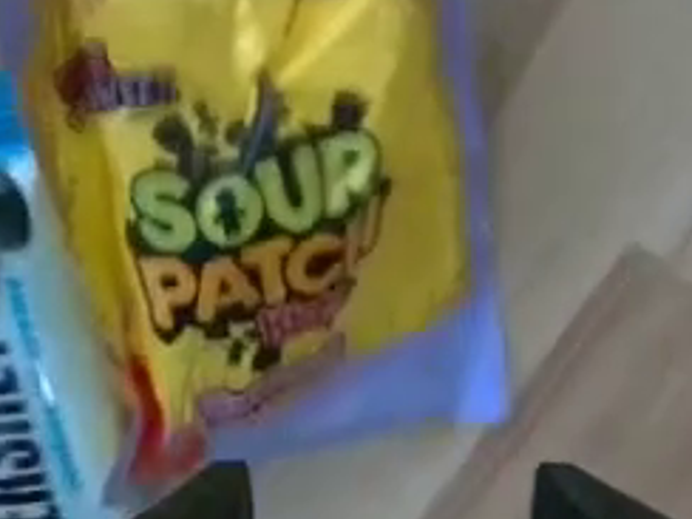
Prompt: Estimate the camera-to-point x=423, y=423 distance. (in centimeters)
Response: Approximately 16.1 cm

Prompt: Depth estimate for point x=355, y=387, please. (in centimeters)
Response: Approximately 15.2 cm

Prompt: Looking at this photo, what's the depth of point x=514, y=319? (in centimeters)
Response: Approximately 15.7 cm

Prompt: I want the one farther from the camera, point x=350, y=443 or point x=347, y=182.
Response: Point x=350, y=443

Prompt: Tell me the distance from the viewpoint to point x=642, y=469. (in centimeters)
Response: Approximately 16.8 cm

